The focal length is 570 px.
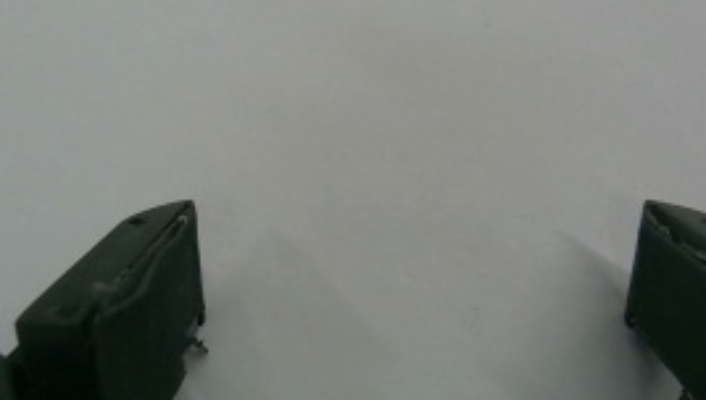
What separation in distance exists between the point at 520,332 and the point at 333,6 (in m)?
0.091

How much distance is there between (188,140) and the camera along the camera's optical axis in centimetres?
12.5

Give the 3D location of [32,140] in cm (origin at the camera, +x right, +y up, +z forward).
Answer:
(-6.9, 1.3, 12.6)

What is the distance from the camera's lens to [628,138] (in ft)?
0.401

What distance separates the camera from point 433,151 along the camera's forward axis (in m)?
0.122

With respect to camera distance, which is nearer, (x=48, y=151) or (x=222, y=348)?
(x=222, y=348)

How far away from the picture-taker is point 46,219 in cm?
11.6

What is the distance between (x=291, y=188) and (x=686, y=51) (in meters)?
0.100

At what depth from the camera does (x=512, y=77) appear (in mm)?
132

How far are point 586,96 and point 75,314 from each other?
11.2 centimetres

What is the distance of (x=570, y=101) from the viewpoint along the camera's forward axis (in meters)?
0.128

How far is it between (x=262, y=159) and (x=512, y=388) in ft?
0.219

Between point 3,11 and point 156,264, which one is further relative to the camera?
point 3,11

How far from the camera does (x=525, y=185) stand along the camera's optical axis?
0.384 ft

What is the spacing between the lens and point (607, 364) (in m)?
0.099

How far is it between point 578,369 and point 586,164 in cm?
4.4

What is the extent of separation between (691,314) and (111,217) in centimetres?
10.3

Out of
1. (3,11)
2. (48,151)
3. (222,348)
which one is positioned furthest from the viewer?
(3,11)

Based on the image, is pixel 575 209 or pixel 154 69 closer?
pixel 575 209

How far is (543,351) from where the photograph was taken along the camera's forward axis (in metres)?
0.100

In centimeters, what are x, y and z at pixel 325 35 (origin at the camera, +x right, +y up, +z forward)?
(-0.7, 4.0, 14.0)

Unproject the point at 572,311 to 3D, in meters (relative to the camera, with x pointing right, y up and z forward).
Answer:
(0.040, -0.021, 0.104)

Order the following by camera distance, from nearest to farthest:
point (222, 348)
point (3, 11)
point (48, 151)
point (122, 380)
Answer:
point (122, 380)
point (222, 348)
point (48, 151)
point (3, 11)
